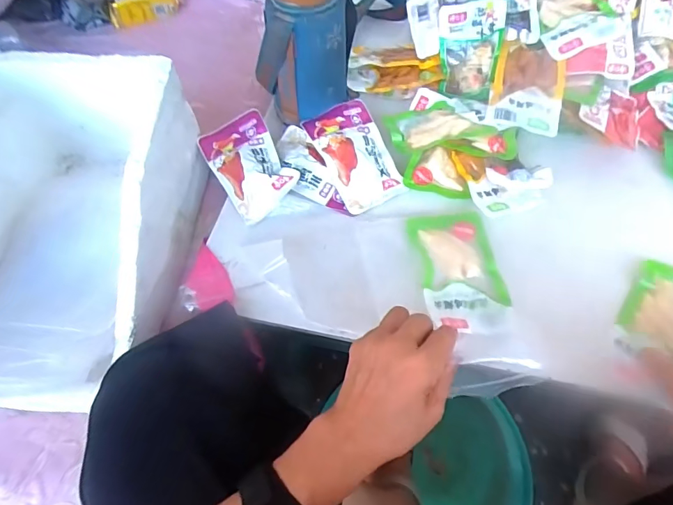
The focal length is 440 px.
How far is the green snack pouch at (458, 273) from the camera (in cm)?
44.2
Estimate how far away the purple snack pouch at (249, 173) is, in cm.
51.9
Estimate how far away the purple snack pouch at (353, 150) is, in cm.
51.8
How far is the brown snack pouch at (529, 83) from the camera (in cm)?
53.2
